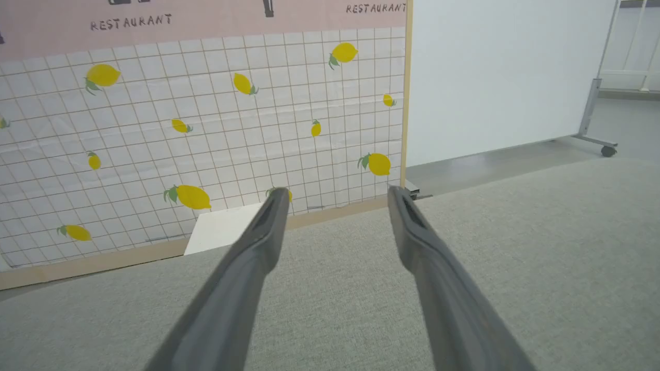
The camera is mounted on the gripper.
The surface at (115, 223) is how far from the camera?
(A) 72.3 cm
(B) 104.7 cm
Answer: A
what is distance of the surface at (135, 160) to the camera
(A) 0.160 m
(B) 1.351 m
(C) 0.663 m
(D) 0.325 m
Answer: C
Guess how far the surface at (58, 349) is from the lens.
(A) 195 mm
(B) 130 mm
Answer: A
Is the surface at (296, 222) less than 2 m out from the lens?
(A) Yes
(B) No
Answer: A
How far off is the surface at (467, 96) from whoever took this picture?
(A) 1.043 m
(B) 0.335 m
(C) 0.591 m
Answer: A
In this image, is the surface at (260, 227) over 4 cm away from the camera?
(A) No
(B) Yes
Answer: B
